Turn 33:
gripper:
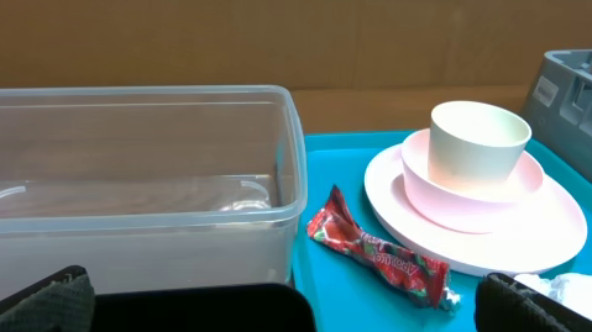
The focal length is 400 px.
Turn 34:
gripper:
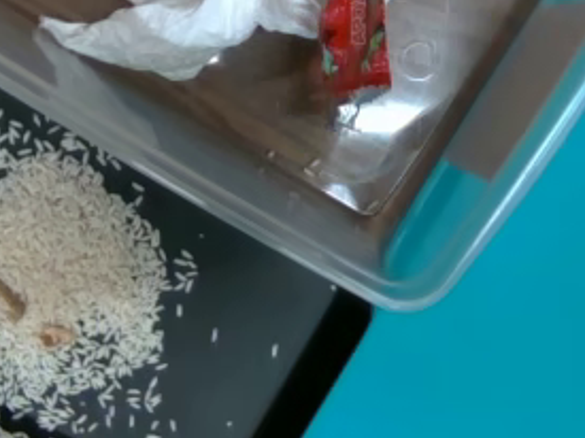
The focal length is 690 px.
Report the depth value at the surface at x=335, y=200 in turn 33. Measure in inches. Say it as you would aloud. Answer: fourteen inches
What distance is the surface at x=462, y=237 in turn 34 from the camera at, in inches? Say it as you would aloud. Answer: ten inches
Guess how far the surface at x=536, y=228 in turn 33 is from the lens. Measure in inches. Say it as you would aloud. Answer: thirteen inches
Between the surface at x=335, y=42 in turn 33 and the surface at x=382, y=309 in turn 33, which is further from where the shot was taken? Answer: the surface at x=335, y=42 in turn 33
